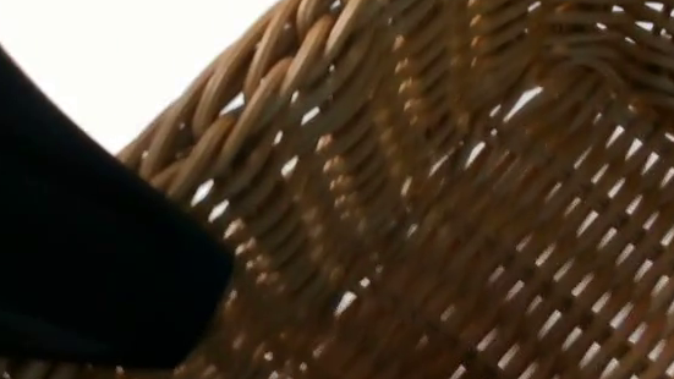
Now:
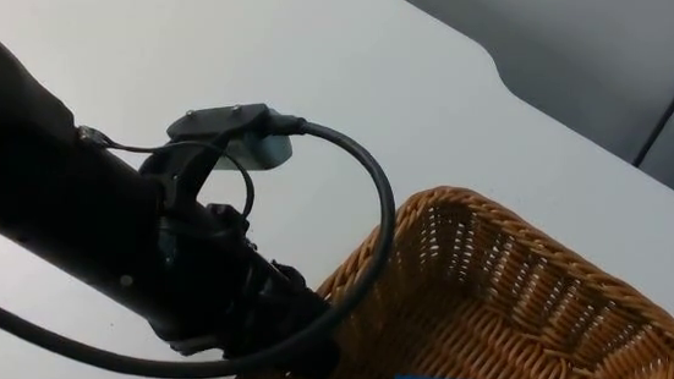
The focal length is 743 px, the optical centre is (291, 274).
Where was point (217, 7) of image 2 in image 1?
out of view
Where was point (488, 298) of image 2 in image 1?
out of view
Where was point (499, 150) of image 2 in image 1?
out of view
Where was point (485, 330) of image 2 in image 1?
out of view
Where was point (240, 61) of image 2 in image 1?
out of view
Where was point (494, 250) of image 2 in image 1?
out of view
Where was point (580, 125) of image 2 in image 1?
out of view
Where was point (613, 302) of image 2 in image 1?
out of view
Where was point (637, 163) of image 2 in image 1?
out of view
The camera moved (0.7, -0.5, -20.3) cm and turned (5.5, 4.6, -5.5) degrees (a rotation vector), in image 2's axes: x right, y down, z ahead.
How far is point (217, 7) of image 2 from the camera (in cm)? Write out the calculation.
Same point in image 1: out of view, so can't triangulate
Estimated depth ≈ 64.3 cm
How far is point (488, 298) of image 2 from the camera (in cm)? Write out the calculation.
Same point in image 1: out of view, so can't triangulate
Estimated depth ≈ 48.6 cm
